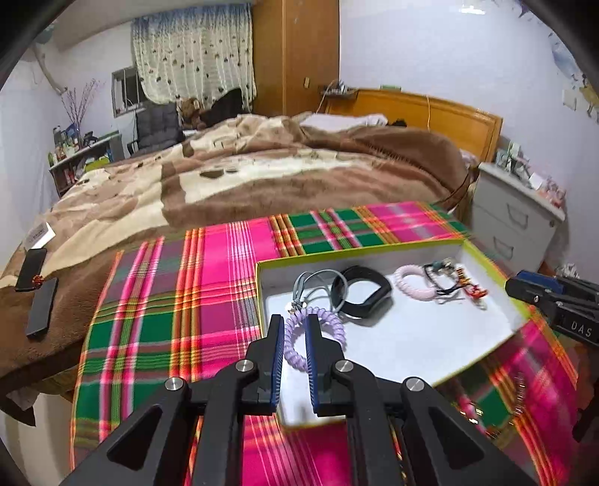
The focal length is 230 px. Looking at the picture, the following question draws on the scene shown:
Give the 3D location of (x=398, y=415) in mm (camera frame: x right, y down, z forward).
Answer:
(35, 53, 60)

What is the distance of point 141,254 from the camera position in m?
0.275

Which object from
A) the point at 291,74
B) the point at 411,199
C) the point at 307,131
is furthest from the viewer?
the point at 291,74

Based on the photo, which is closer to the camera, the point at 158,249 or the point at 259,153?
the point at 158,249

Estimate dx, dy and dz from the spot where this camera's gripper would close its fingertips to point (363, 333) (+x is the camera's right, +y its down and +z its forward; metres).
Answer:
(0.059, 0.030, 0.061)

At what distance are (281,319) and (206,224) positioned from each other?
40.6 centimetres

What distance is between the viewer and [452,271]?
24.0cm

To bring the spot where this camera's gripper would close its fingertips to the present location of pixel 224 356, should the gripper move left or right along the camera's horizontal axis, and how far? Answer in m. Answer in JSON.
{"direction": "left", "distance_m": 0.060}

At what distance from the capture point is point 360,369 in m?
0.076

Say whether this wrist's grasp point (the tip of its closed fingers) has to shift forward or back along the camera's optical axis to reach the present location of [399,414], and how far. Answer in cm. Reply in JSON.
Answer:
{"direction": "back", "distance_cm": 7.0}

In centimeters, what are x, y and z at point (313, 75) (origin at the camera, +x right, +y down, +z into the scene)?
(14.5, -158.3, 148.3)

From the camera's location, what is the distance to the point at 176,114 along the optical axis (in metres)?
1.689

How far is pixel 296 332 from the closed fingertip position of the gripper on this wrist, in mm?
68

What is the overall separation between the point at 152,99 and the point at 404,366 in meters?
2.597

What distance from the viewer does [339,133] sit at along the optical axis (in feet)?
3.542

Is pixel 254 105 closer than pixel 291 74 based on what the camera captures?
No

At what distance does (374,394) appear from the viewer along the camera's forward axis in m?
0.063

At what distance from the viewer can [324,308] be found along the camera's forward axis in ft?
0.682

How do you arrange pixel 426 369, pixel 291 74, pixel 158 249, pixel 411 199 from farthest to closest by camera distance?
pixel 291 74
pixel 411 199
pixel 158 249
pixel 426 369

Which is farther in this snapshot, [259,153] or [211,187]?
[259,153]

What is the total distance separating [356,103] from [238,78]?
1342 millimetres

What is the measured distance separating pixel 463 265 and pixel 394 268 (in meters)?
0.122

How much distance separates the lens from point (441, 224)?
0.350m

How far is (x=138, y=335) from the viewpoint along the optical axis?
178 mm

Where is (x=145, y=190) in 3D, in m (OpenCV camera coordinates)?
(-0.470, -0.220, 0.580)

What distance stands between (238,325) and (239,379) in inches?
5.26

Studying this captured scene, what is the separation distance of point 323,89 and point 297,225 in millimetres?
1905
